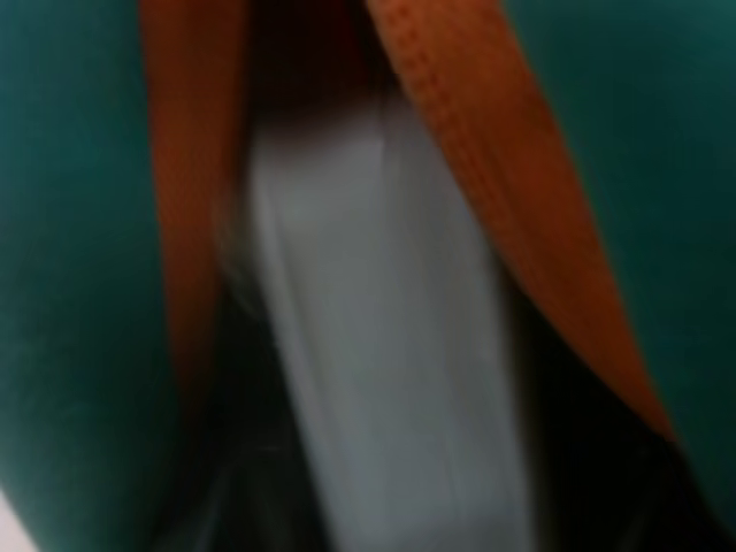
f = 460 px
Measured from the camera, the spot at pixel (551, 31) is 5 centimeters away.
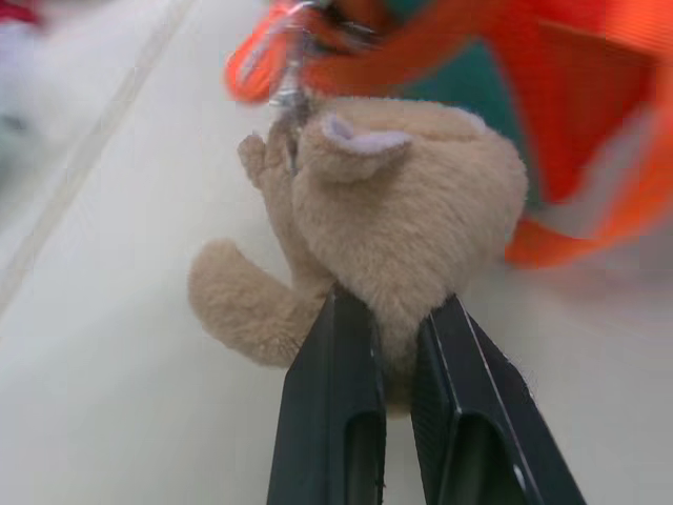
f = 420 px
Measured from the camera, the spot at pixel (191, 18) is 39 centimeters away.
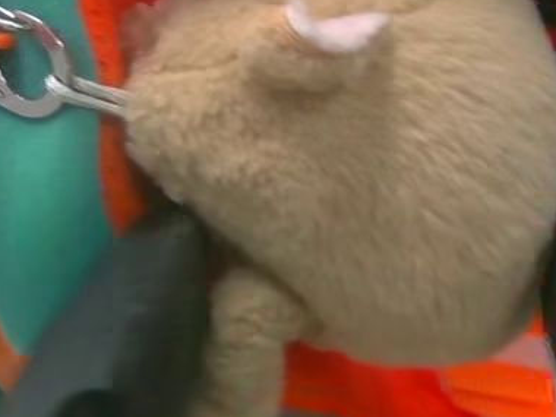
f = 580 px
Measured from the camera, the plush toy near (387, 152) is 8 centimeters away.
